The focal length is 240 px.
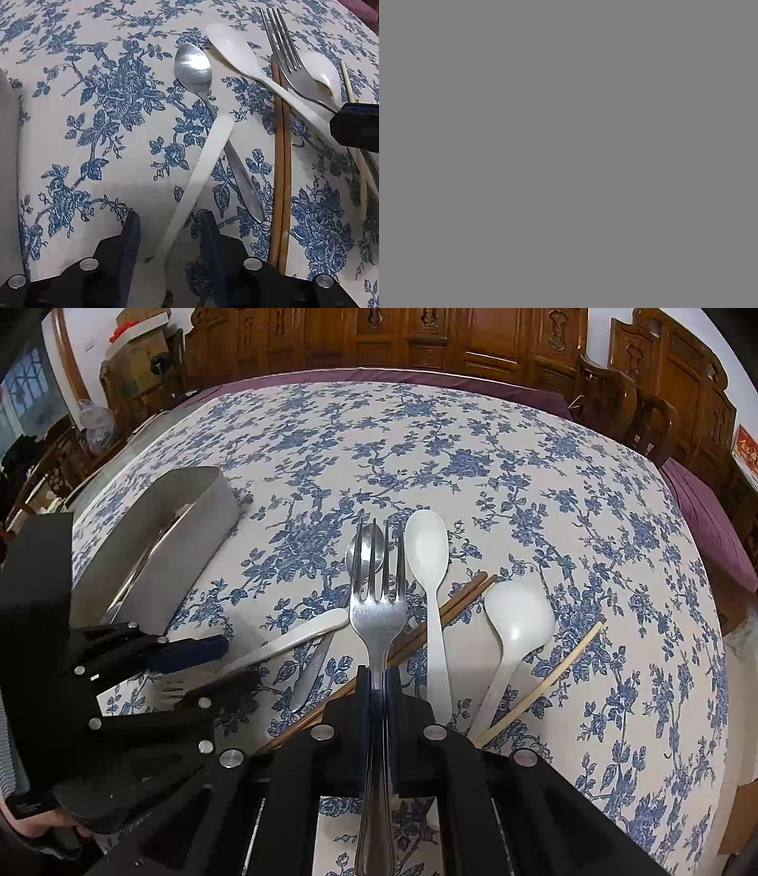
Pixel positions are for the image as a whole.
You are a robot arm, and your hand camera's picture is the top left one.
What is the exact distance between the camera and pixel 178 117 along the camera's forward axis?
6.51 inches

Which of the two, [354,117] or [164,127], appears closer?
[354,117]

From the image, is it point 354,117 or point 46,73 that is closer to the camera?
point 354,117

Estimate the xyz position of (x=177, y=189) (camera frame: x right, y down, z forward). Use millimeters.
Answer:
(-7, 20, 139)

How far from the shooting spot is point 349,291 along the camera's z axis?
0.112 meters

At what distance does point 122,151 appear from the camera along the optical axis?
0.148 metres

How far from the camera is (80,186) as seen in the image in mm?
134

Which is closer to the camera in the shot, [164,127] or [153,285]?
[153,285]

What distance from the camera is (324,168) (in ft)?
0.514

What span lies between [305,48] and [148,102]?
0.644ft

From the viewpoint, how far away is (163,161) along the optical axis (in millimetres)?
148

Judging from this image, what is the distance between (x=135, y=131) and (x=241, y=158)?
0.071 metres

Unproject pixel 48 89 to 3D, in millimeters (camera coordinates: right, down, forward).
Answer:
(-115, -54, 171)

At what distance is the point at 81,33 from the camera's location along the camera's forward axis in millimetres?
214

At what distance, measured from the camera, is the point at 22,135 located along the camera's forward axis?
14.7cm

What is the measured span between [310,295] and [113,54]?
8.59 inches

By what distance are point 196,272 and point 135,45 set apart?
0.189 meters

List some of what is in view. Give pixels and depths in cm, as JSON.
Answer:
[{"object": "metal spoon", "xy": [193, 66], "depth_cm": 18.0}, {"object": "white plastic fork", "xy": [193, 189], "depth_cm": 14.0}]
